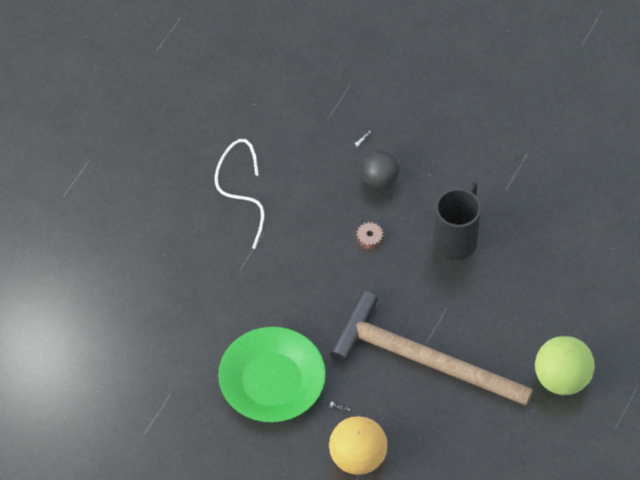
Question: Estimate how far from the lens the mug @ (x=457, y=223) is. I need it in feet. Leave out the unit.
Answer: 10.8

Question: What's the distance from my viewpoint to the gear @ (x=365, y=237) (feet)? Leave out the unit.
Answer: 10.7

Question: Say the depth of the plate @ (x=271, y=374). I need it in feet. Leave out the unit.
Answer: 10.4

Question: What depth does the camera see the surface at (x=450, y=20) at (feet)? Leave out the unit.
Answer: 11.4

